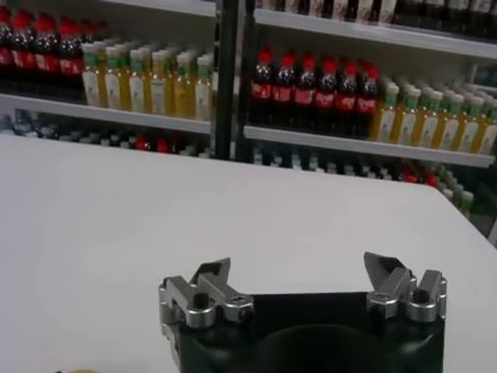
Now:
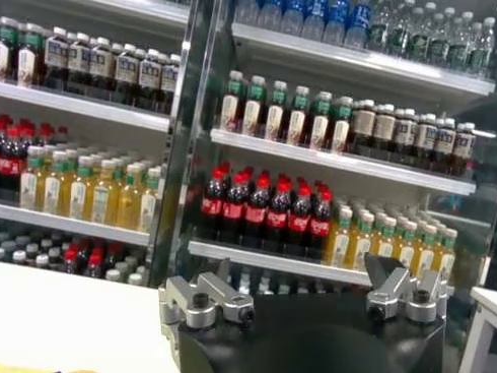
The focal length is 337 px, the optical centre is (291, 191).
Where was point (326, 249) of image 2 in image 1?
[372, 126]
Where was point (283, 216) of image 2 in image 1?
[331, 97]
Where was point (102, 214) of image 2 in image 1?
[162, 107]
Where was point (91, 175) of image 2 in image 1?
[144, 69]
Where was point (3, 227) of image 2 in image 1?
[74, 126]
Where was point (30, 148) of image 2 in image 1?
[84, 46]
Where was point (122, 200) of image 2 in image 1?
[176, 92]
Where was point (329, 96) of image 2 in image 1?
out of view
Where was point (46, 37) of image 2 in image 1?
out of view
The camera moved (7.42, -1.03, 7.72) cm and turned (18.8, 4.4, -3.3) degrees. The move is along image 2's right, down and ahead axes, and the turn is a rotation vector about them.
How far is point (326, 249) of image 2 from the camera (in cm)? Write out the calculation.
In image 1: (372, 126)
Lens distortion: small
Without the rotation = (372, 126) rotated by (-18.8, -4.4, 3.3) degrees = (345, 242)
Shift in x = 345 - 326 = 19 px
Pixels from centre = 345 - 291 = 54 px
Depth = (focal length · move right - pixels from centre · move ahead) / shift = (337 · 7.42 - 54 · 7.72) / 19 = (2500.54 - 416.88) / 19 = 2083.66 / 19 = 109.7 cm
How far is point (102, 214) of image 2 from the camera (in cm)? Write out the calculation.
In image 1: (162, 107)
Lens distortion: small
Without the rotation = (162, 107) rotated by (-18.8, -4.4, 3.3) degrees = (138, 210)
Shift in x = 138 - 102 = 36 px
Pixels from centre = 138 - 291 = -153 px
Depth = (focal length · move right - pixels from centre · move ahead) / shift = (337 · 7.42 - (-153) · 7.72) / 36 = (2500.54 - (-1181.16)) / 36 = 3681.7 / 36 = 102.3 cm
